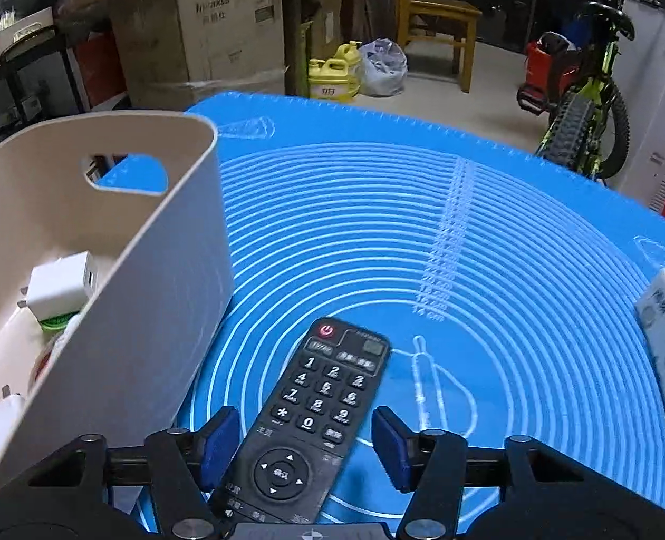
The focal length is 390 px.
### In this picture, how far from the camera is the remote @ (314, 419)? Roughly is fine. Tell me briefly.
Approximately 184 millimeters.

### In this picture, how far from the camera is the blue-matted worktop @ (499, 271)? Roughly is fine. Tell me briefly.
Approximately 284 millimeters.

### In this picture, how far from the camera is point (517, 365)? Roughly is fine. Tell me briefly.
Approximately 228 millimeters.

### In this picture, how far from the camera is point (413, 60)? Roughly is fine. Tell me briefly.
Approximately 2024 millimeters.

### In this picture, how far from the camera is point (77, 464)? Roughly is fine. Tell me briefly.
Approximately 68 millimeters.

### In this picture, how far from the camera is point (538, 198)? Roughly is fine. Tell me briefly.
Approximately 356 millimeters.

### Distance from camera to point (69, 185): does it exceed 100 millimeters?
Yes

